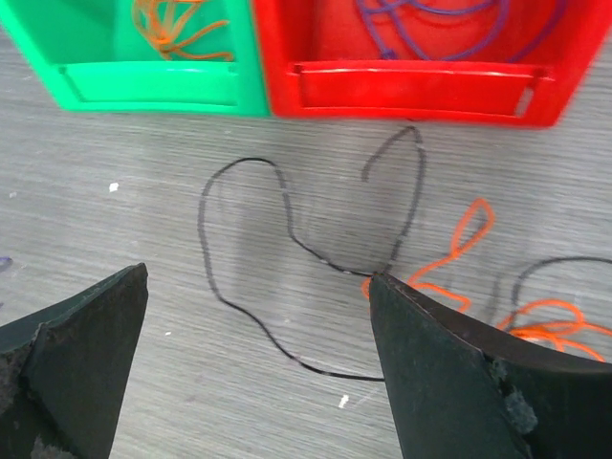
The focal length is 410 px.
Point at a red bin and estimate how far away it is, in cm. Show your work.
Position in the image: (505, 85)
Endpoints: (263, 63), (590, 63)
Span in pixels = 590 − 263 = 327 px
Physical span ≈ 11.9 cm
Distance from the camera = focal length × physical span / span in pixels = 410 × 11.9 / 327 = 14.9 cm
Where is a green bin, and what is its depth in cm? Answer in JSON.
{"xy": [105, 74], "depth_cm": 20.3}
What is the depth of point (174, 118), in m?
0.244
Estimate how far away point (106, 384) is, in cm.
11.2
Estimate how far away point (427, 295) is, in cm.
21.2
